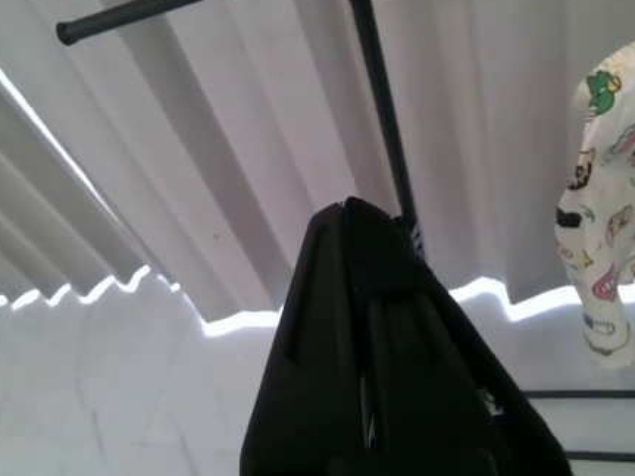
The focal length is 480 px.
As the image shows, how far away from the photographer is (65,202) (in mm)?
1601

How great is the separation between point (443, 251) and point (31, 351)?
5.112ft

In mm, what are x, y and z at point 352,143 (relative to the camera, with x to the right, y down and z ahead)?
(83, -241, 1217)

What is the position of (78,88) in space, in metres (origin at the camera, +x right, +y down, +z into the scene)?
(-0.611, -0.381, 1.193)

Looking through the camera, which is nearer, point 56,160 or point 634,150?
point 634,150

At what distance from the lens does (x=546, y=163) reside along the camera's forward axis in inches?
43.88

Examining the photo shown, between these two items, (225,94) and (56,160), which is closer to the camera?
(225,94)

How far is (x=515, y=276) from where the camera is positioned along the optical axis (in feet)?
4.376

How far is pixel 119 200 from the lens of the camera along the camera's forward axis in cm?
142.6

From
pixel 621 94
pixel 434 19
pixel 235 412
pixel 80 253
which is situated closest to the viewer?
pixel 621 94

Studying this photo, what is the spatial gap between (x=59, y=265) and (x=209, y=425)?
0.956m

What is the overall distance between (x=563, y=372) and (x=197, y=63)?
3.773ft

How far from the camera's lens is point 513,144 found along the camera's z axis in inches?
43.09

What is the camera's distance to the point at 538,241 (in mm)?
1264

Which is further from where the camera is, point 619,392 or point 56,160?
point 56,160

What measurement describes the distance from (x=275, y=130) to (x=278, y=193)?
8.21 inches

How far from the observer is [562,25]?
895 millimetres

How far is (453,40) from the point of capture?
3.247 feet

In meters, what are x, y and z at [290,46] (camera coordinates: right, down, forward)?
(-0.061, -0.409, 1.013)

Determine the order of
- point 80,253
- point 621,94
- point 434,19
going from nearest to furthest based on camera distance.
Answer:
point 621,94 < point 434,19 < point 80,253

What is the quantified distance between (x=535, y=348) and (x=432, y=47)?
80.4 cm

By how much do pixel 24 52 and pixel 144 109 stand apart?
317mm

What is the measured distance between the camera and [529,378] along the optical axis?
122.2cm
